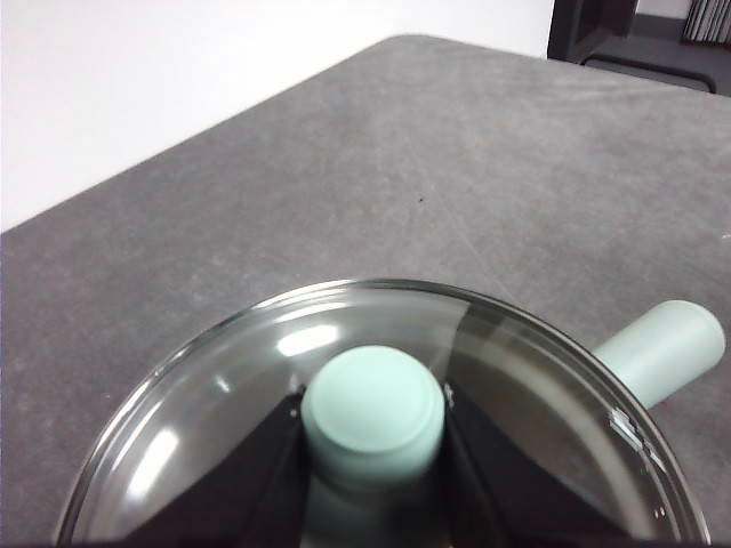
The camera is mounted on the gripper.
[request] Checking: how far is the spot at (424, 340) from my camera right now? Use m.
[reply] 0.187 metres
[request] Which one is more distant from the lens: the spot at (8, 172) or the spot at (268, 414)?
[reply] the spot at (8, 172)
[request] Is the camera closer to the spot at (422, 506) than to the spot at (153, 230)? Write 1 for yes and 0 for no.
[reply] 1
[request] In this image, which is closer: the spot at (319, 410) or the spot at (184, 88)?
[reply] the spot at (319, 410)
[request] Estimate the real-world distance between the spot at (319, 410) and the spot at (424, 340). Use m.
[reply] 0.087 metres
